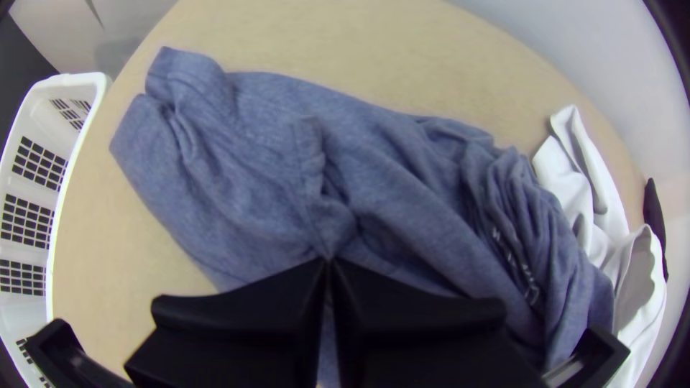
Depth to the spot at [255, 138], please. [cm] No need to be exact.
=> 14
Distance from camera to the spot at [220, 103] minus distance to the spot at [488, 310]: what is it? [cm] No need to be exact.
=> 10
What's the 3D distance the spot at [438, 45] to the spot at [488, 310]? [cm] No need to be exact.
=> 23
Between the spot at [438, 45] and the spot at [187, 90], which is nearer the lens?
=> spot at [187, 90]
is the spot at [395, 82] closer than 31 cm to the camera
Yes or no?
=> yes
